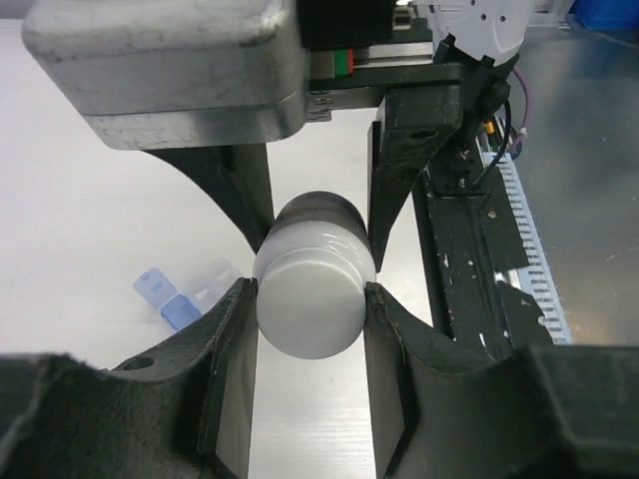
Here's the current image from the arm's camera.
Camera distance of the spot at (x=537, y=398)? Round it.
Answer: 4 cm
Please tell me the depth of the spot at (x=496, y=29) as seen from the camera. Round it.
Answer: 37 cm
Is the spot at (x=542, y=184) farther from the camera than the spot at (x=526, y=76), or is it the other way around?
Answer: the spot at (x=526, y=76)
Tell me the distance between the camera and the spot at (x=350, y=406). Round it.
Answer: 38 cm
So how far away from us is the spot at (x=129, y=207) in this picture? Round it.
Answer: 47 cm
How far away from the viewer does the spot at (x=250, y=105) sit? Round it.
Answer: 6 cm
